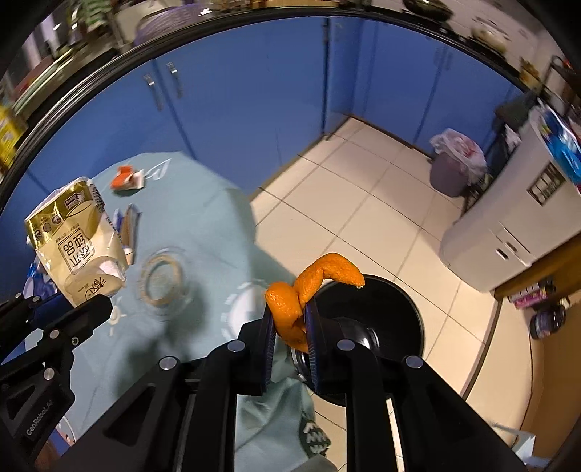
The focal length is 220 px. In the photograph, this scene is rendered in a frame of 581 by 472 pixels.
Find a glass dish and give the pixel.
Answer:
(163,276)

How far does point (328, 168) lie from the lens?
43.64 inches

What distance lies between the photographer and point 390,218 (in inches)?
37.47

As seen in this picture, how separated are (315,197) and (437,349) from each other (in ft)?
2.803

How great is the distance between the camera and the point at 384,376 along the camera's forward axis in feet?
0.204

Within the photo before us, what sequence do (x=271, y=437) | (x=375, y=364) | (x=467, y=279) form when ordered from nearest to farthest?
(x=375, y=364) < (x=271, y=437) < (x=467, y=279)

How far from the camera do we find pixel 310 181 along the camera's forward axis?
106.4 centimetres

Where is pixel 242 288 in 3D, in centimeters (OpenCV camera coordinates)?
(-4.7, 5.1, 21.1)

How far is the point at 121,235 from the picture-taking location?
22.2cm

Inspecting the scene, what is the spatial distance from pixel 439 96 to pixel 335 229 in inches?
36.61

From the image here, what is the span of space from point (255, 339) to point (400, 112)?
1414mm

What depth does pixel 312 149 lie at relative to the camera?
1.184 m

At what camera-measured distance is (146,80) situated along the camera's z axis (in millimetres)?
337

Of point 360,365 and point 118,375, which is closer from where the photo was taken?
point 360,365

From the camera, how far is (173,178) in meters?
0.294

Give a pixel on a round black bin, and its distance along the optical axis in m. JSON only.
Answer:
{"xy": [381, 323], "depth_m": 0.468}

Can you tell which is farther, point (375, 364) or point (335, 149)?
point (335, 149)

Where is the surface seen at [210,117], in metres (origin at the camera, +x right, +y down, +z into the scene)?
(-0.236, -0.356, 0.572)

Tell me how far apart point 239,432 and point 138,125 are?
2.022 ft
